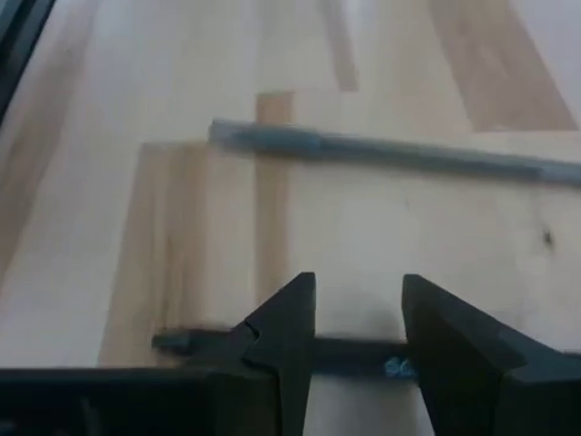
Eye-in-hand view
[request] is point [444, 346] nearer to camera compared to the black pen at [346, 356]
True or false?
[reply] True.
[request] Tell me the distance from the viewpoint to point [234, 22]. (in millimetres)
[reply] Around 193 mm.
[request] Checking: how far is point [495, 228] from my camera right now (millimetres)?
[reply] Around 130 mm.
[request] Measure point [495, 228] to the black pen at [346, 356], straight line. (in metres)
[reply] Around 0.070 m.
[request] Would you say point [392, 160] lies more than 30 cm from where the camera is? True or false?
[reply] False.
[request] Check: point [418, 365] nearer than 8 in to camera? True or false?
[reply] True.
